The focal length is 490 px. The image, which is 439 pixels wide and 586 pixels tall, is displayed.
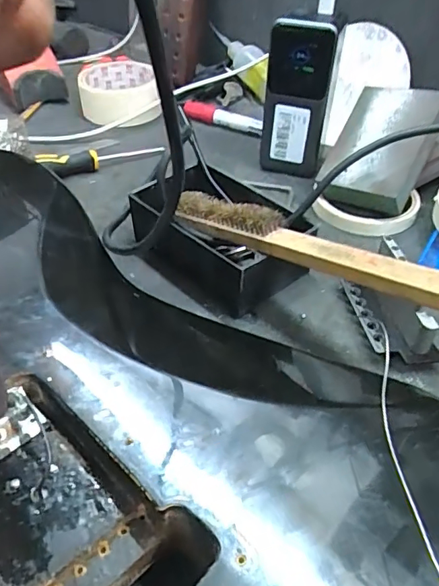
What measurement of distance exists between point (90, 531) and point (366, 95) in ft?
1.290

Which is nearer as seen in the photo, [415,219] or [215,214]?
[215,214]

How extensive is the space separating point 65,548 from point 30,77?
0.521 meters

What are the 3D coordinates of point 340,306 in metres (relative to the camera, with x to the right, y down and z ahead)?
(0.084, 0.010, 0.342)

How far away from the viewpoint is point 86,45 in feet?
2.232

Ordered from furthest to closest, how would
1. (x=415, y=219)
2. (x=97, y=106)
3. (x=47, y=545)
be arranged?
1. (x=97, y=106)
2. (x=415, y=219)
3. (x=47, y=545)

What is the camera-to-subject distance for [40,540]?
0.192m

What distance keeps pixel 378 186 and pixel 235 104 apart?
0.899 ft

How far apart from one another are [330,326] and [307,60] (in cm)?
21.9

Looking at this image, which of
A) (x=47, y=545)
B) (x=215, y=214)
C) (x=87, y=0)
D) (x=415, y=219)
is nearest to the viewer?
(x=47, y=545)

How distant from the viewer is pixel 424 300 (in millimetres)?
233

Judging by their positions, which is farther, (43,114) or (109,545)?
(43,114)

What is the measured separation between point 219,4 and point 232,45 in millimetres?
46

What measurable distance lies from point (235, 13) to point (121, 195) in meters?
0.303

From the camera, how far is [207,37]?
0.614m

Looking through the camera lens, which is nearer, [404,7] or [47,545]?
[47,545]

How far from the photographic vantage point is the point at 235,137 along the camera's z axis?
0.523 m

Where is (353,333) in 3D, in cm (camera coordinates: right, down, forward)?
(8.8, 2.7, 32.3)

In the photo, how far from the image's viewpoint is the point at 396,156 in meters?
0.387

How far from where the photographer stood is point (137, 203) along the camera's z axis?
36.7 centimetres

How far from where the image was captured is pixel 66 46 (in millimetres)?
682

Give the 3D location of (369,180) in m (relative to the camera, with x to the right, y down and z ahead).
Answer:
(0.119, -0.089, 0.389)

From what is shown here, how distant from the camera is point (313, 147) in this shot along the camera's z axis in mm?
447
